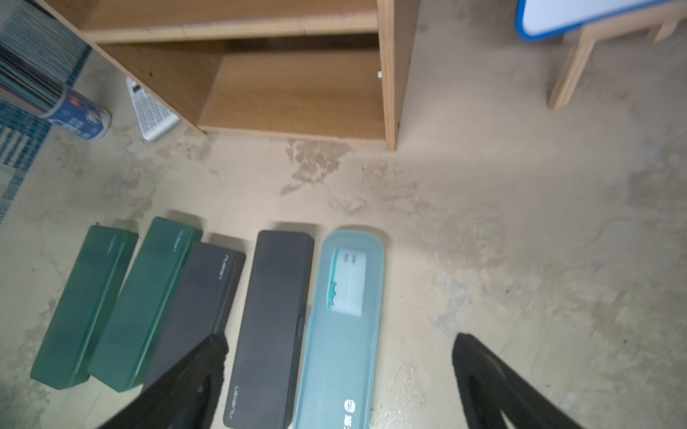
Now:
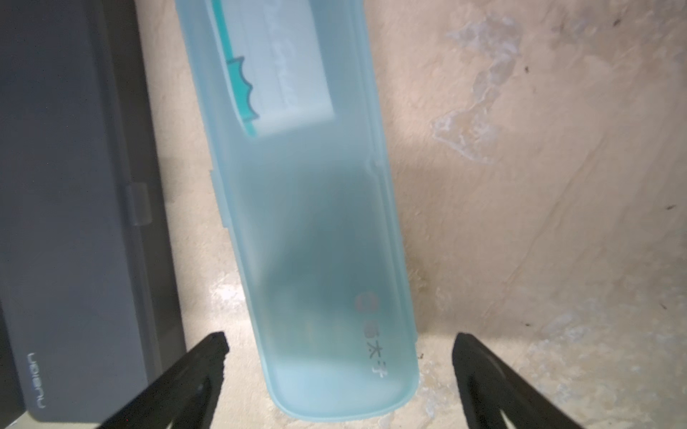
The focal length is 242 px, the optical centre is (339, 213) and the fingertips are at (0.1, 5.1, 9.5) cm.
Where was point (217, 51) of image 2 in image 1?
[328, 278]
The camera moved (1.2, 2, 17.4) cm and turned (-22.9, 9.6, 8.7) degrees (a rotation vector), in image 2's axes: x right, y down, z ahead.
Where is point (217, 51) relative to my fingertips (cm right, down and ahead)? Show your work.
In image 1: (328, 278)
Lens distortion: small, but non-square pixels can throw off triangulation
Estimated depth ≈ 9.7 cm
Right of the camera ≈ -4.9 cm
Down from the camera ≈ -6.1 cm
From the fingertips = (right, down, depth) - fingertips = (-4.9, -6.1, 9.7) - (0.1, 5.1, 9.5) = (-5.0, -11.2, 0.2) cm
Would the fingertips close on that exact spot? no
